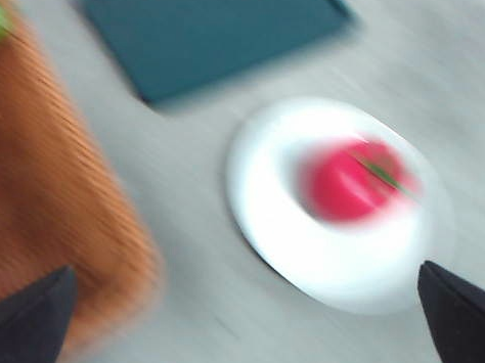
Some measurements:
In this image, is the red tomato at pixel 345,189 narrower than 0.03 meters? Nope.
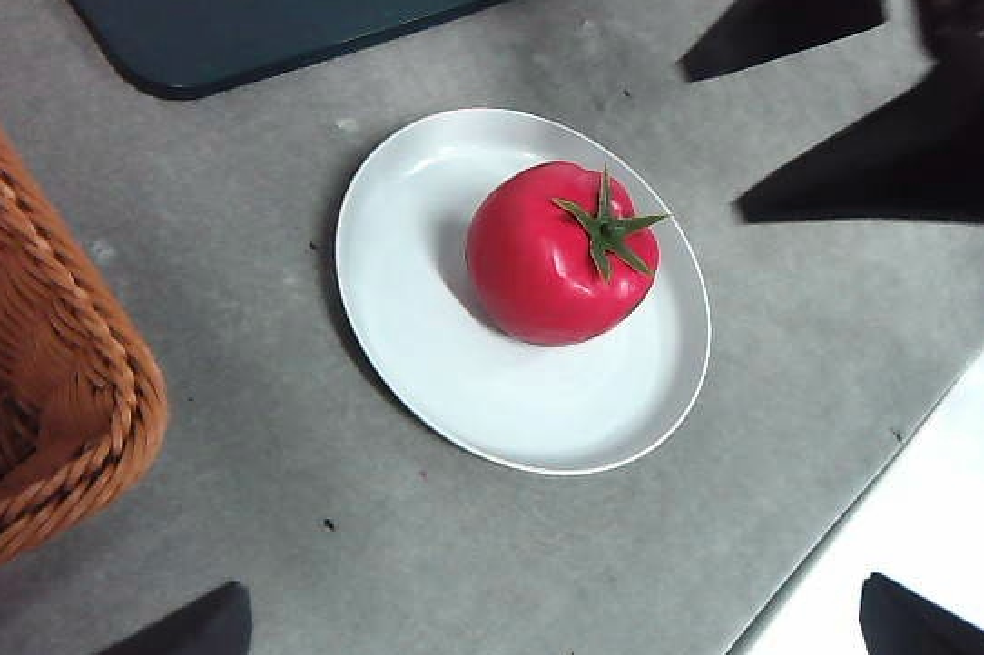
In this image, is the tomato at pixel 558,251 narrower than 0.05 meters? Nope.
